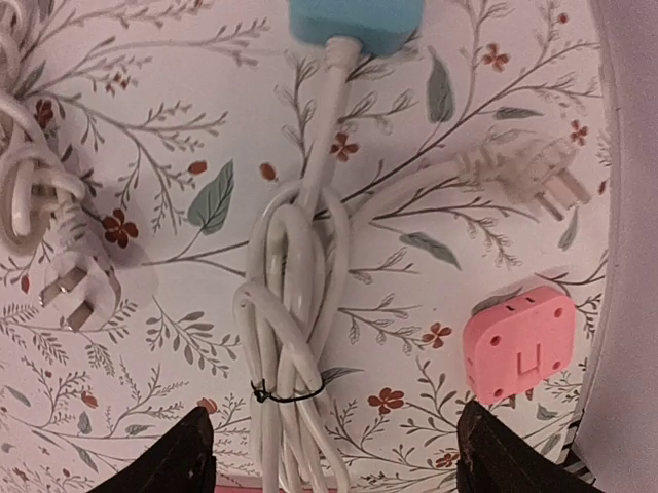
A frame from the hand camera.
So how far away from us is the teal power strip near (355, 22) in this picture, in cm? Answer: 10.4 centimeters.
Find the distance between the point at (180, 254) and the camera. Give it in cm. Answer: 14.9 centimeters.
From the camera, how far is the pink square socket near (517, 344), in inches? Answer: 6.2 inches.
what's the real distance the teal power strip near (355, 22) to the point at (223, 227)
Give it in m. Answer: 0.099 meters.
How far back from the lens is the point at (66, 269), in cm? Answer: 11.2 centimeters.
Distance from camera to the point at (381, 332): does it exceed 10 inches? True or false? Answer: False.
